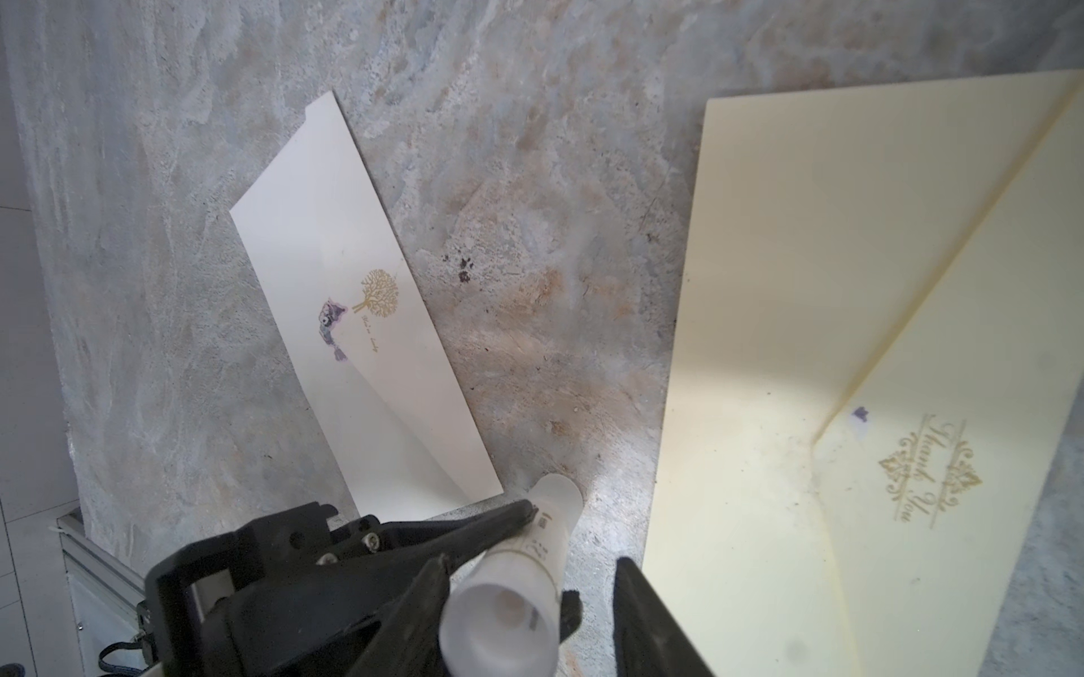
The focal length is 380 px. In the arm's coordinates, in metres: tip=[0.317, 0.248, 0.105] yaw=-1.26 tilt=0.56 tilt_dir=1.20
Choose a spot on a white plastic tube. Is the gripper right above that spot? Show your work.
White plastic tube: at (515, 610)
Spot straight below the gripper: (518, 582)
Gap right in the image ~ 0.004 m
Gap up in the image ~ 0.003 m
Image right, in the arm's axes = (cos(yaw), sin(yaw)) = (cos(-1.26), sin(-1.26)) = (0.306, -0.952)
Image up, in the arm's axes = (-sin(yaw), cos(yaw)) = (0.952, 0.306)
Move = gap right * image right + gap up * image up = 0.004 * (0.306, -0.952) + 0.003 * (0.952, 0.306) = (0.004, -0.003) m
New position = tip + move = (0.317, 0.248) + (0.004, -0.003) = (0.321, 0.245) m
Length of the move = sqrt(0.004**2 + (-0.003)**2) = 0.005 m
Lined up (within 0.02 m)? 0.005 < 0.02, so yes
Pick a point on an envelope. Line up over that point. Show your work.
Envelope: at (822, 322)
Spot straight below the gripper: (518, 582)
Gap right in the image ~ 0.076 m
Gap up in the image ~ 0.059 m
Image right, in the arm's axes = (cos(yaw), sin(yaw)) = (cos(-1.26), sin(-1.26)) = (0.306, -0.952)
Image up, in the arm's axes = (-sin(yaw), cos(yaw)) = (0.952, 0.306)
Move = gap right * image right + gap up * image up = 0.076 * (0.306, -0.952) + 0.059 * (0.952, 0.306) = (0.079, -0.054) m
New position = tip + move = (0.317, 0.248) + (0.079, -0.054) = (0.396, 0.194) m
Length of the move = sqrt(0.079**2 + (-0.054)**2) = 0.096 m
Lined up before moving (within 0.02 m)? 0.096 >= 0.02, so no
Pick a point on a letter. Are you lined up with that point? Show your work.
Letter: at (363, 328)
Spot straight below the gripper: (518, 582)
Gap right in the image ~ -0.139 m
Gap up in the image ~ 0.054 m
Image right, in the arm's axes = (cos(yaw), sin(yaw)) = (cos(-1.26), sin(-1.26)) = (0.306, -0.952)
Image up, in the arm's axes = (-sin(yaw), cos(yaw)) = (0.952, 0.306)
Move = gap right * image right + gap up * image up = -0.139 * (0.306, -0.952) + 0.054 * (0.952, 0.306) = (0.009, 0.149) m
New position = tip + move = (0.317, 0.248) + (0.009, 0.149) = (0.326, 0.397) m
Length of the move = sqrt(0.009**2 + 0.149**2) = 0.149 m
Lined up (within 0.02 m)? 0.149 >= 0.02, so no
